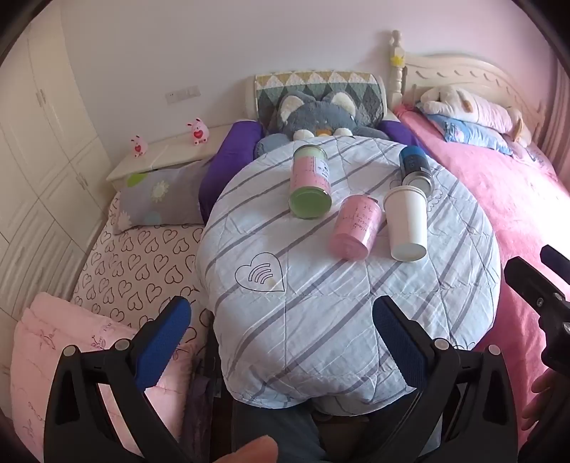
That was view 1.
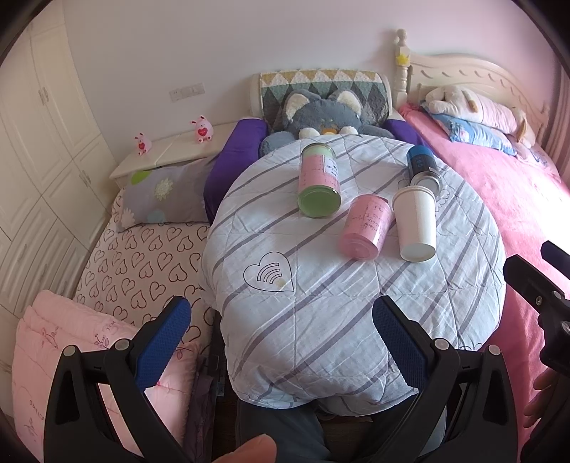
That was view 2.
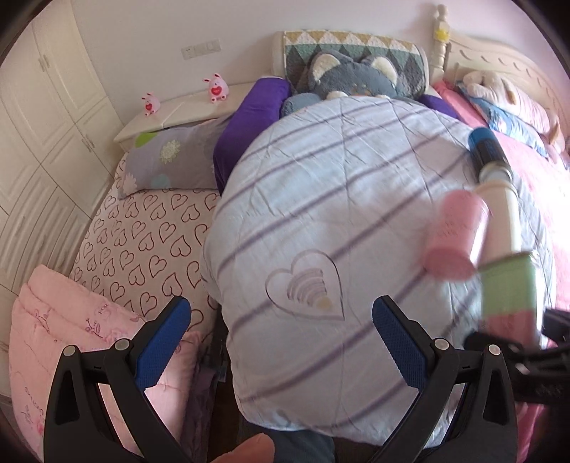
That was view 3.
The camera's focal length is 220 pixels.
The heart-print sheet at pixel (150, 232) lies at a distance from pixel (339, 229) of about 84.7 cm.
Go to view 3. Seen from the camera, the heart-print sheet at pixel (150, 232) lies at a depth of 80.6 cm.
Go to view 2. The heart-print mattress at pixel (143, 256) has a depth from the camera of 90.8 cm.
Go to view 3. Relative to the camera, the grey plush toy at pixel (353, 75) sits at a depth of 66.4 cm.
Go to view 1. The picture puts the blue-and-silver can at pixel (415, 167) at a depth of 32.8 cm.
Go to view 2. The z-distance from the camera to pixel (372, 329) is 22.4 cm.
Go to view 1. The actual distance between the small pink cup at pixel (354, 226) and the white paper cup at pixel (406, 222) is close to 7.8 cm.
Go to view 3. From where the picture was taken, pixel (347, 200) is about 22.8 cm away.
